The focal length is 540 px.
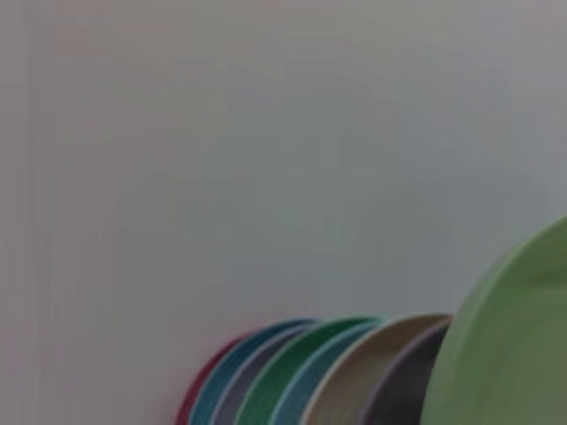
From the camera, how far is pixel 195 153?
437 mm

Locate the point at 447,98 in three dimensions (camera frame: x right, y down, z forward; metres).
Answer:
(0.151, -0.103, 0.482)

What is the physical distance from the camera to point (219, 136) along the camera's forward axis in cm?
44.3

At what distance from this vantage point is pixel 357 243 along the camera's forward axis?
44.5 cm

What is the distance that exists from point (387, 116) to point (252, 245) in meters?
0.165

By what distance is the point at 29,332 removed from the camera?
1.284ft

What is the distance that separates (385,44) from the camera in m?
0.481

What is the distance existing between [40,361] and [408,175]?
323 mm

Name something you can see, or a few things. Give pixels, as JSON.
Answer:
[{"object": "plate", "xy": [513, 345]}]

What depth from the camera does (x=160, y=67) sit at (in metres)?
0.445

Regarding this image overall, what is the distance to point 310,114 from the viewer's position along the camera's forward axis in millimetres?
461

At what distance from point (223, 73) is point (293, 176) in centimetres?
10.4

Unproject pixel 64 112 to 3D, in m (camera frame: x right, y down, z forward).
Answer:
(-0.165, -0.080, 0.422)

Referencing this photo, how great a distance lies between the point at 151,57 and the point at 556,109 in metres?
0.361

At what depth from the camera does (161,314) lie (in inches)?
16.32
